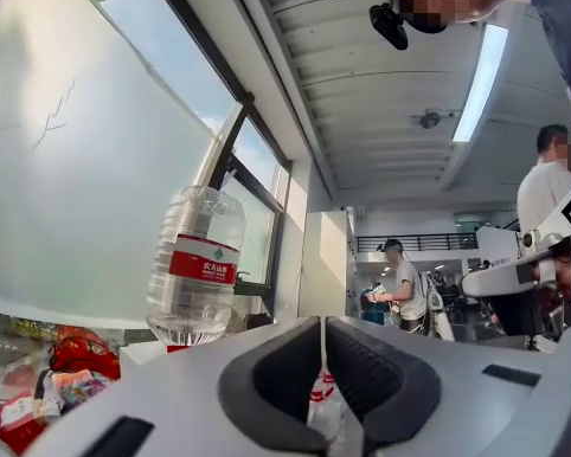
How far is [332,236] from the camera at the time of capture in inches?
61.55

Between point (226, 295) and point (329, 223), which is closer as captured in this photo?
point (226, 295)

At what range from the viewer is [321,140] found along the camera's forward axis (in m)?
2.009

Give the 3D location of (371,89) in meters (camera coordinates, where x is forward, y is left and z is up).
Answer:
(1.305, -0.741, 1.321)

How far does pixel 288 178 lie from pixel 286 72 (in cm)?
106.9

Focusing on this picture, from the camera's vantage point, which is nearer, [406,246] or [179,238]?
[179,238]

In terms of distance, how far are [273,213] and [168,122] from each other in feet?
3.814

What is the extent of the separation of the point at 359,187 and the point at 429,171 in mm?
1134

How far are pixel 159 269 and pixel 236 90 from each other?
1509 millimetres

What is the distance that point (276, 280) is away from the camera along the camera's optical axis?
1.643 meters

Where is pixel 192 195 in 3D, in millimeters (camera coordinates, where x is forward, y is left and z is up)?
(455, 244, 85)

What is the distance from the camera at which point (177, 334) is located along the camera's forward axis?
0.354 metres

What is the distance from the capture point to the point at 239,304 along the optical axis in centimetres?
140.9

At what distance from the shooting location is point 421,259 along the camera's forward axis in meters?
5.466

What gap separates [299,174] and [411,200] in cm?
191.2

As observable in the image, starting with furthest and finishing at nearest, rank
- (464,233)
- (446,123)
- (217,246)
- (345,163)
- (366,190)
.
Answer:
(464,233) > (366,190) > (345,163) > (446,123) > (217,246)

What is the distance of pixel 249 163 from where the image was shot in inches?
61.07

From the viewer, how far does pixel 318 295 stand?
1.426 meters

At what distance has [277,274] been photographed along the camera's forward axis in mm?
1658

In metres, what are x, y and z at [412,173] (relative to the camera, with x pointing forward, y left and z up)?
(2.174, -1.850, 0.848)

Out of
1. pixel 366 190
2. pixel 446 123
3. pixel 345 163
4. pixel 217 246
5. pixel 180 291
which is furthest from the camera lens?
pixel 366 190

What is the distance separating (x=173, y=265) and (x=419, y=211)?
808.3 centimetres

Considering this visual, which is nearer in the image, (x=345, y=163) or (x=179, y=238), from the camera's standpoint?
(x=179, y=238)
